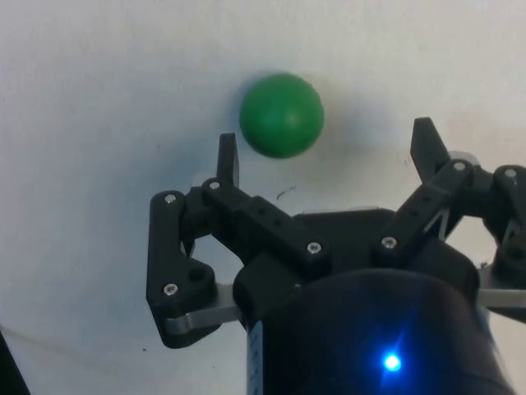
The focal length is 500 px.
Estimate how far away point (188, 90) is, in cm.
27.8
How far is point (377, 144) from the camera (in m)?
0.30
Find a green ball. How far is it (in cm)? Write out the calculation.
Pixel: (282, 115)
Endpoints: (241, 129), (321, 103)
Size in the image = √((321 − 241)² + (129 − 103)²) = 84 px
Physical size ≈ 4.3 cm
Distance = focal length × physical size ÷ size in the image = 500 × 4.3 ÷ 84 = 25.6 cm
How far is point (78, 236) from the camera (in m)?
0.35
